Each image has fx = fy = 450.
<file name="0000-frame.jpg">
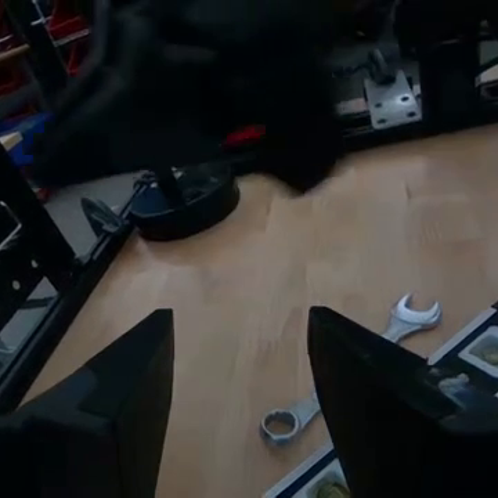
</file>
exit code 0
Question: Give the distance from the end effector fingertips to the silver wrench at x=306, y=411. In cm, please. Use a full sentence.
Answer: From the fingertips, the distance to the silver wrench at x=306, y=411 comes to 17.4 centimetres.

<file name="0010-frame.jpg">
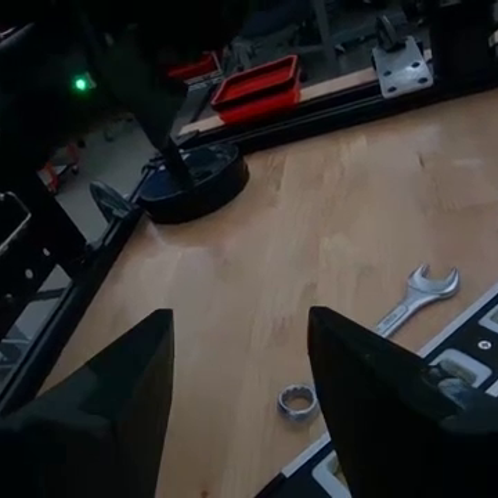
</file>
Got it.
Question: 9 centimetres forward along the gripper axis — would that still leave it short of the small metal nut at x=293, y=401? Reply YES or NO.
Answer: YES

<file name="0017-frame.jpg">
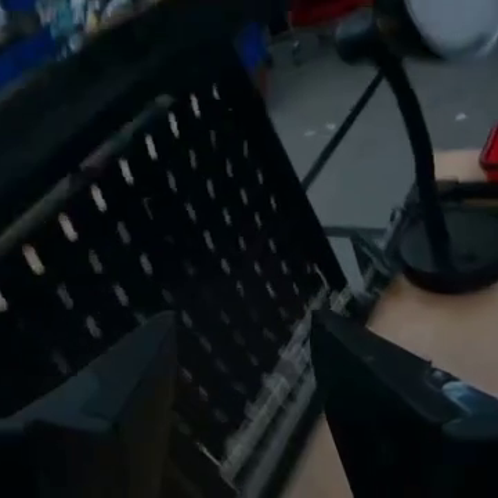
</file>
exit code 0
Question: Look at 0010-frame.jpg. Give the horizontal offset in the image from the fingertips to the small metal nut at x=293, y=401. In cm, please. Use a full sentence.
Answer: The left/right gap between the gripper fingers and the small metal nut at x=293, y=401 measures 4.2 centimetres to the right.

